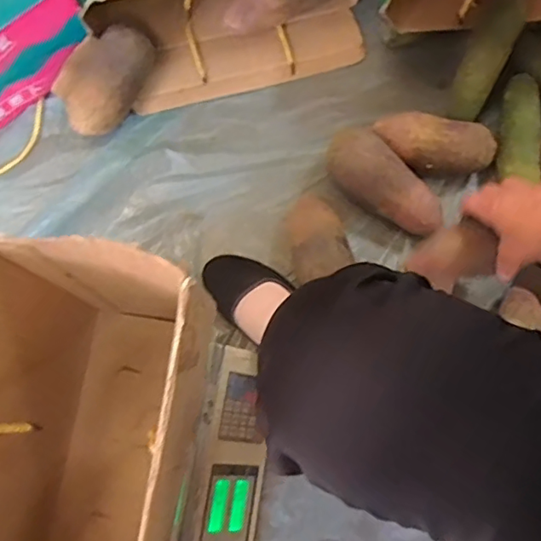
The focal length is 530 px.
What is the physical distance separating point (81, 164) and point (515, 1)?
23.42 inches

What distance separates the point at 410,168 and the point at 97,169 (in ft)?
1.38

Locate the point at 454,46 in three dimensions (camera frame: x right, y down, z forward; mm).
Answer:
(260, -317, 772)

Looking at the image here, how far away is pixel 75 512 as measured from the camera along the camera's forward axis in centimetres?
53.4

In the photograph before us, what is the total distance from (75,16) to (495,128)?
1.879 ft

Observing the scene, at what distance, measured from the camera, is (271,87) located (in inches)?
30.56

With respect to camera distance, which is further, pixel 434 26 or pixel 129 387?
pixel 434 26

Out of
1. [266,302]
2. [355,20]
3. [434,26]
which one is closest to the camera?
[266,302]

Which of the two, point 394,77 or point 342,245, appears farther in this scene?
point 394,77

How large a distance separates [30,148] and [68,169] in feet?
0.18

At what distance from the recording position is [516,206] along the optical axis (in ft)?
1.76

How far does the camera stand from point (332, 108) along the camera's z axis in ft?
2.55

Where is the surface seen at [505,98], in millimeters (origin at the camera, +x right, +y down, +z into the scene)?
(322, -235, 746)

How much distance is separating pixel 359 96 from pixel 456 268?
31.3cm

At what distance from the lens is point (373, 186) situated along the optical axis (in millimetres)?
672

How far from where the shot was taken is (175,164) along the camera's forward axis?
0.74m

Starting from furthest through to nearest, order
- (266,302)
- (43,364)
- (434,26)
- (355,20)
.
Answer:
(355,20), (434,26), (266,302), (43,364)

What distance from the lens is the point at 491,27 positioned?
2.234 feet

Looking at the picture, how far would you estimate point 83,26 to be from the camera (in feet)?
2.30

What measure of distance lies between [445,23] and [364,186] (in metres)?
0.25

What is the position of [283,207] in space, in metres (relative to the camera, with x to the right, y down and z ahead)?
(0.018, -0.087, 0.740)

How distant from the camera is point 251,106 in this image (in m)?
0.77

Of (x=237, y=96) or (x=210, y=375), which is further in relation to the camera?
(x=237, y=96)
